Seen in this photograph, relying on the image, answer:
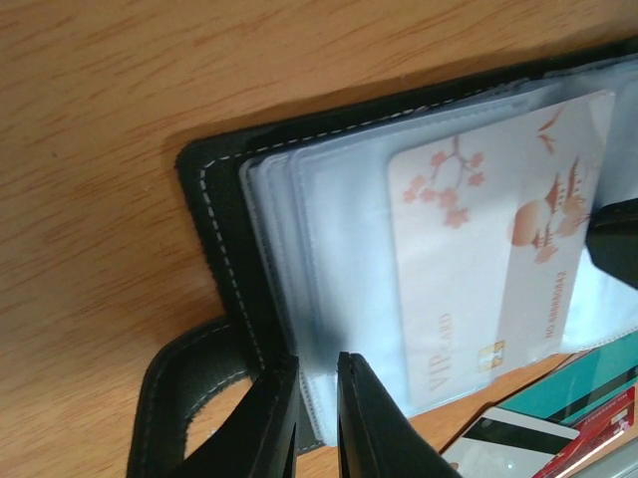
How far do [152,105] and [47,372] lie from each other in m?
0.063

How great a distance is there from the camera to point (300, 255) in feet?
0.266

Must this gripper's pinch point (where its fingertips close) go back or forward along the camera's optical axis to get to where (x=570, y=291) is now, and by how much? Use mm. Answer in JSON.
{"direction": "forward", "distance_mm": 22}

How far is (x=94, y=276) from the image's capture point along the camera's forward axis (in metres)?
0.077

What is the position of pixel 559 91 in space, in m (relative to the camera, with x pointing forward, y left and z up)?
(0.085, -0.054, 0.032)

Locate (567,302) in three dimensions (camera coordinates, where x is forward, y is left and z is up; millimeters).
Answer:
(120, -78, -20)

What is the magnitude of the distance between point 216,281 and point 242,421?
3.1 centimetres

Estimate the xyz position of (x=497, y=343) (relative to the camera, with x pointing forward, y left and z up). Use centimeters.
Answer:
(11.8, -5.5, -3.3)

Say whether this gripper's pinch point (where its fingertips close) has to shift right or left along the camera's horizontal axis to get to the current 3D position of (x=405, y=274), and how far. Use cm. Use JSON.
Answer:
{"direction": "right", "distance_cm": 2.1}

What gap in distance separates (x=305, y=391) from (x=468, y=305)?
0.049m

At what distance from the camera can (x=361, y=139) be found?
0.074m

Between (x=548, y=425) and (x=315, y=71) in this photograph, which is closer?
(x=315, y=71)

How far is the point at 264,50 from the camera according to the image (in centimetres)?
6.7

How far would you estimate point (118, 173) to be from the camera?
2.72 inches

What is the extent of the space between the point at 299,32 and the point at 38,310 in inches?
2.88

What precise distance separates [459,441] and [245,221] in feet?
0.472

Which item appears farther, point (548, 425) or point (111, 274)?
point (548, 425)

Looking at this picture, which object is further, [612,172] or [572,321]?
[572,321]

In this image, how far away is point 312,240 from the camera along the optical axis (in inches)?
3.14

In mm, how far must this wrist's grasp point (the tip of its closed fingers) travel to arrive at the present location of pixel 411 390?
37

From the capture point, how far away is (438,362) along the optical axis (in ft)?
0.372

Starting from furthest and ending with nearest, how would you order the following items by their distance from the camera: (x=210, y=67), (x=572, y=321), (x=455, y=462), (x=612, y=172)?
(x=455, y=462) > (x=572, y=321) > (x=612, y=172) > (x=210, y=67)

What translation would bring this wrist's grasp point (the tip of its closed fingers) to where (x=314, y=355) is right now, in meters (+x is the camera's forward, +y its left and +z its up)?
(0.000, 0.001, 0.005)

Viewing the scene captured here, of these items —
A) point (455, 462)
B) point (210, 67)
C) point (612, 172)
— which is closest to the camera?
point (210, 67)

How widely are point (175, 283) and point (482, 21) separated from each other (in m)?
0.084

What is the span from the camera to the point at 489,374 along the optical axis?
125mm

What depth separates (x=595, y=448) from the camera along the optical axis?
0.229 m
